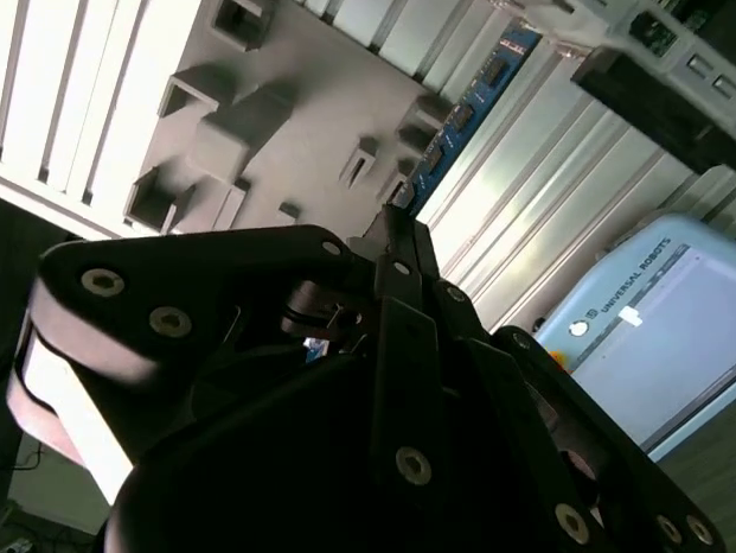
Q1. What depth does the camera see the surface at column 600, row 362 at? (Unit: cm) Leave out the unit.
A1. 44.7

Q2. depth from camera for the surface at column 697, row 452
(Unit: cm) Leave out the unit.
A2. 189.2

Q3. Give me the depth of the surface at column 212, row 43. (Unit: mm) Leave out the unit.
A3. 344

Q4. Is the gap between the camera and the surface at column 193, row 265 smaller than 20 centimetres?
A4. Yep

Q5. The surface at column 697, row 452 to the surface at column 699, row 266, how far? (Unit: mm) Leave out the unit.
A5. 1971

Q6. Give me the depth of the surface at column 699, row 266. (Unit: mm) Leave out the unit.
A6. 391

